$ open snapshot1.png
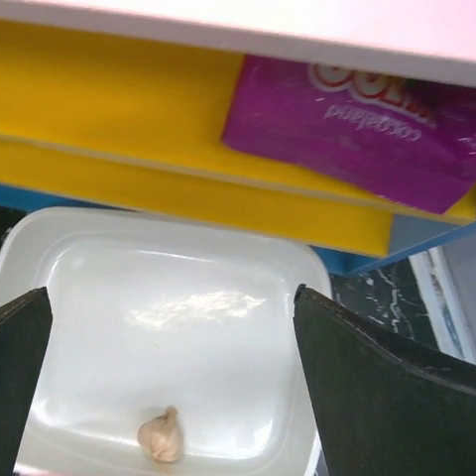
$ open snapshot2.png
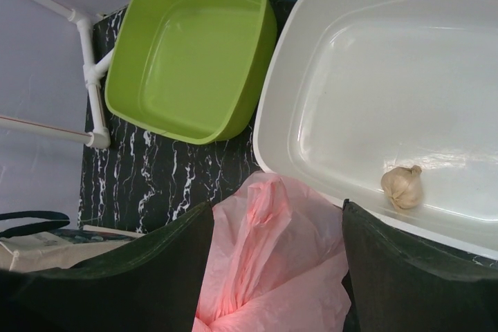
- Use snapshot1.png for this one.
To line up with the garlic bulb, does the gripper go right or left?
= left
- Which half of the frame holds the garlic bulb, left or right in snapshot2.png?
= right
